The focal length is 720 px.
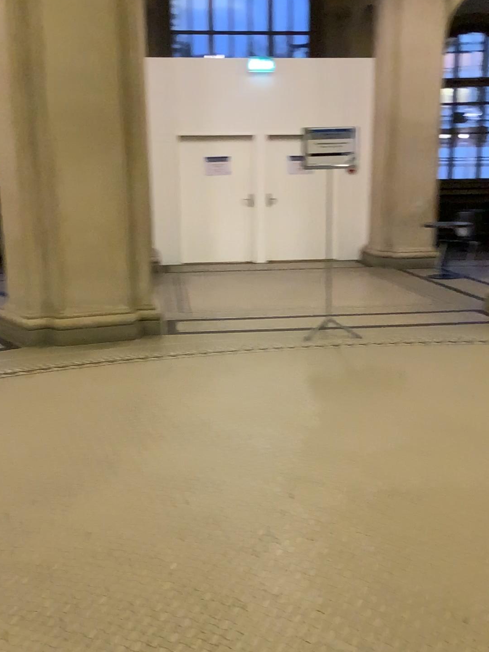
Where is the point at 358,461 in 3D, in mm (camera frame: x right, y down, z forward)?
(551, 659, 3472)

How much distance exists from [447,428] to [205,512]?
5.24 feet

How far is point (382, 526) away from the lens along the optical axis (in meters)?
2.83

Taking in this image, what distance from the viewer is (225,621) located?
7.33ft

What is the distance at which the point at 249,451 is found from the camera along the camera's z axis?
3624mm

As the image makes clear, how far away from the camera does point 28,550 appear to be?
266 cm

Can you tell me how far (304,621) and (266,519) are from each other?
0.69 m

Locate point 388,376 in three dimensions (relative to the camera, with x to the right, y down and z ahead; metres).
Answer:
(0.97, 0.35, 4.85)

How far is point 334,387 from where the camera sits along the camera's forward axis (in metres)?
4.63

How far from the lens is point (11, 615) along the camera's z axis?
2264 mm

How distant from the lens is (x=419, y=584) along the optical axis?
2428mm

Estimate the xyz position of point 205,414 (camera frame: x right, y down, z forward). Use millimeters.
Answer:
(-227, 517, 4193)

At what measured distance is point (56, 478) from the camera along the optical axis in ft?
10.8

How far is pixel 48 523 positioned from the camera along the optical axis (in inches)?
113
